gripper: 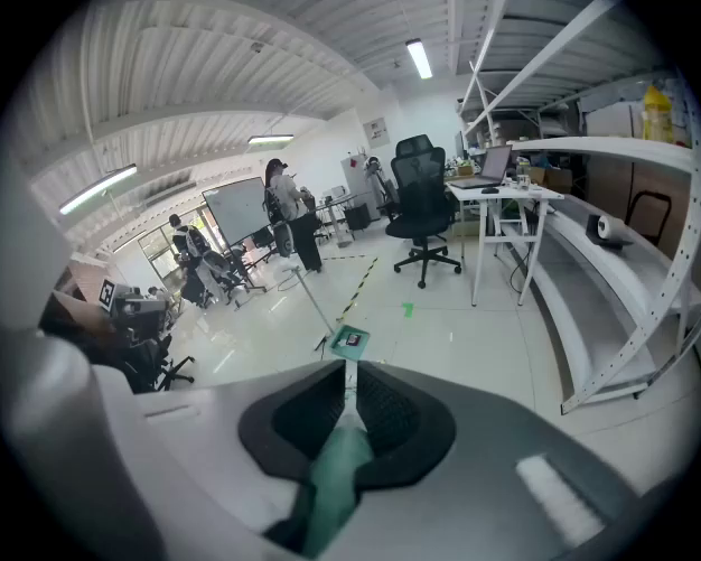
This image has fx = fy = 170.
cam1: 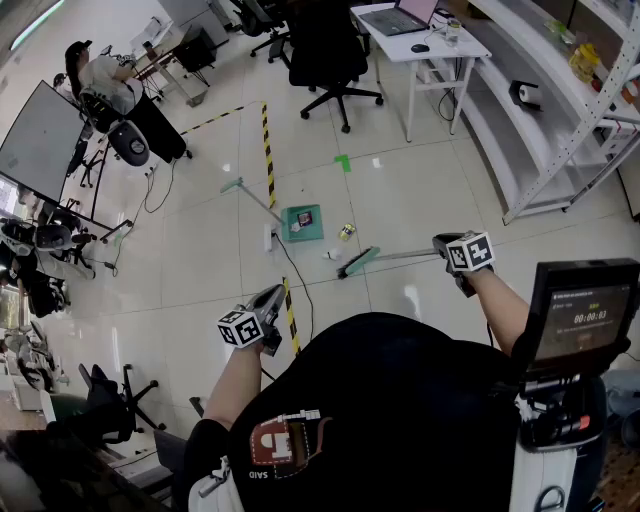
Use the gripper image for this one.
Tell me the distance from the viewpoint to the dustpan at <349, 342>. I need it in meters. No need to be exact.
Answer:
About 1.2 m.
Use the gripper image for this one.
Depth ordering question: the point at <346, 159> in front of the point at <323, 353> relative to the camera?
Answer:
No.
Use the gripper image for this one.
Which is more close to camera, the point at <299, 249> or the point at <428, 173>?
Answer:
The point at <428, 173>.
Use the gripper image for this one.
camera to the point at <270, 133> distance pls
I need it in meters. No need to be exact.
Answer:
About 3.1 m.
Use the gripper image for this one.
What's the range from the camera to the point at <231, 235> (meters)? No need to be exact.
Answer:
About 2.2 m.
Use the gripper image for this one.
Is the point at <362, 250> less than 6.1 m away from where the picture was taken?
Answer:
Yes.
